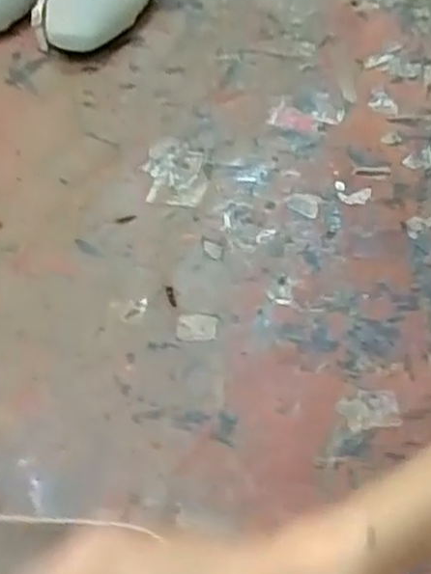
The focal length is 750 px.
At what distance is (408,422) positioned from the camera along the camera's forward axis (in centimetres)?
46.0

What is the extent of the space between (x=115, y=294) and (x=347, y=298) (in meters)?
0.17

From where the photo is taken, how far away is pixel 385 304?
20.35 inches

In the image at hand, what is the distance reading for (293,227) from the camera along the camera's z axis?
1.878ft

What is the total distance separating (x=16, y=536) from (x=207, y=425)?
13.5cm

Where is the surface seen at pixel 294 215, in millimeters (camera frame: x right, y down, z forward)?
(61, -55, 580)

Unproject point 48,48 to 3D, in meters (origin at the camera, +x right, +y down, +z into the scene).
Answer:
(-0.157, -0.226, 0.747)

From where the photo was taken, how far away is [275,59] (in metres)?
0.72

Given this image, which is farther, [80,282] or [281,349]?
[80,282]

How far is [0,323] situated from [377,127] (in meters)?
0.34

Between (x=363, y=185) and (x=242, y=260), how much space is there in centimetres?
12.0

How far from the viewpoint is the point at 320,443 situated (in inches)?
17.94

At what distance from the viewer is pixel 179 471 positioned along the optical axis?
455 mm

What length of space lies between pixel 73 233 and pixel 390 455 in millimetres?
296

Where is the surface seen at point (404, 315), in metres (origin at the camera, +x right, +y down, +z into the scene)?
(0.130, 0.020, 0.511)

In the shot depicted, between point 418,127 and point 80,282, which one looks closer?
point 80,282

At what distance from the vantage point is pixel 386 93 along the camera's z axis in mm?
657

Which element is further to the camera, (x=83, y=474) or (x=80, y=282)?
(x=80, y=282)

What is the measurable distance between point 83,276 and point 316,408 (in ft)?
0.66

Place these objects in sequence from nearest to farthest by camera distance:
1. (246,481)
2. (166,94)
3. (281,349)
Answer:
(246,481)
(281,349)
(166,94)

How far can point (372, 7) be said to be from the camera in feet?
2.44

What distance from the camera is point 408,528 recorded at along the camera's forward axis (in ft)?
0.92

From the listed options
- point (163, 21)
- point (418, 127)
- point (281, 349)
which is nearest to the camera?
point (281, 349)
